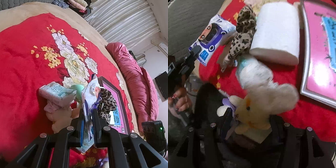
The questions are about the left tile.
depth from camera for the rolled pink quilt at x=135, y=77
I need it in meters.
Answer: 0.930 meters
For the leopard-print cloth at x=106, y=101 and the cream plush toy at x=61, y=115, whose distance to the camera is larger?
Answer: The leopard-print cloth
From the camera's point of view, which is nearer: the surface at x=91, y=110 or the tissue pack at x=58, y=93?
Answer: The surface at x=91, y=110
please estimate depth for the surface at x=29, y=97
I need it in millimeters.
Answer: 169 millimeters
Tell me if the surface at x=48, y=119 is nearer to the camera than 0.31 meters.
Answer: Yes
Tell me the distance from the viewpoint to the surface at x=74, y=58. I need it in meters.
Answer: 0.409 meters
